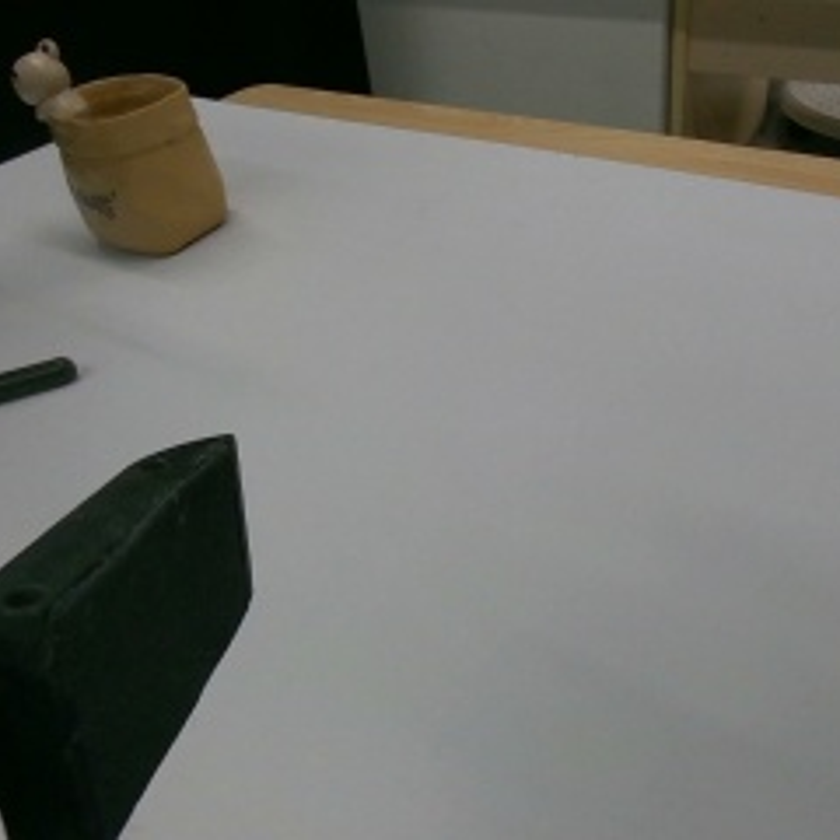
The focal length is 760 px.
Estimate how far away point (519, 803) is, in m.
0.185
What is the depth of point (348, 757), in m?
0.198
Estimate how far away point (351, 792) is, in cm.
19.0
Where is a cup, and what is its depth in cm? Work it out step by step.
Pixel: (145, 166)
Edge pixels: (64, 170), (191, 103)
Span in the image = √((191 − 64)² + (170 − 103)²) = 144 px
Real span ≈ 7.6 cm
Depth = focal length × real span / span in the image = 760 × 7.6 / 144 = 40.1 cm
